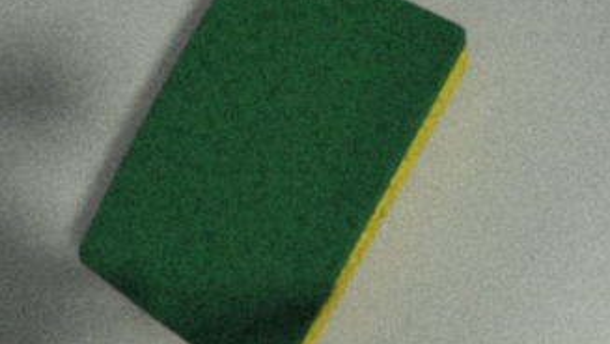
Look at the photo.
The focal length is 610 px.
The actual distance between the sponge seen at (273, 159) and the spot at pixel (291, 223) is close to 0.017 metres.
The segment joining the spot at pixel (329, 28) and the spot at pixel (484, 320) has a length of 0.090 metres.
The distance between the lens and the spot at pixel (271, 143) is 0.156 metres.
